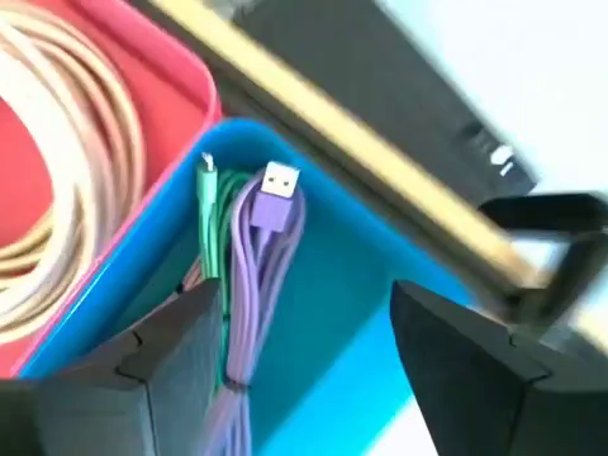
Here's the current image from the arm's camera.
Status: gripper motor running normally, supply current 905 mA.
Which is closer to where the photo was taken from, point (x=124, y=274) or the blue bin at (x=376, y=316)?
Point (x=124, y=274).
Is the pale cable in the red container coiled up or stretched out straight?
It is coiled up in loops.
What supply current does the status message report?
905 mA
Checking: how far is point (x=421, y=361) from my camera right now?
91 mm.
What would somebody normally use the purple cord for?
Charging devices or transferring data
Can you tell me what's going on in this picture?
A gripper's dark fingers hover over a blue bin holding bundled purple and green cables, next to a red bin with a coiled pale cable.
